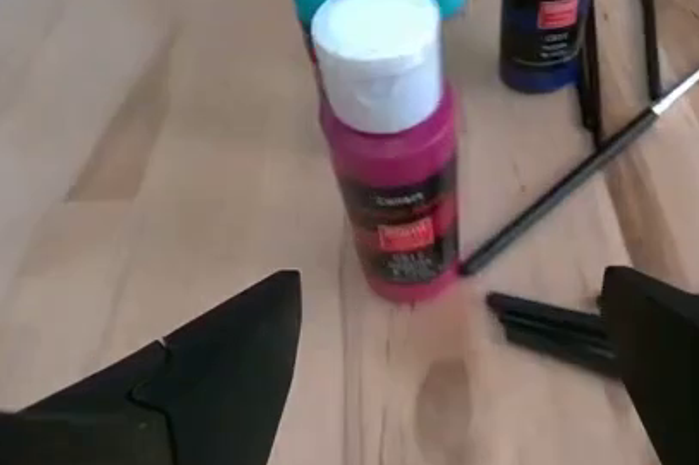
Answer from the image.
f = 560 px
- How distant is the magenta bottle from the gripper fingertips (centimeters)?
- ~4.1 centimeters
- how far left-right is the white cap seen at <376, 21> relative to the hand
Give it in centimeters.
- 1.7 centimeters left
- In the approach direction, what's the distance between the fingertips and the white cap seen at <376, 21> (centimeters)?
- ~2.4 centimeters
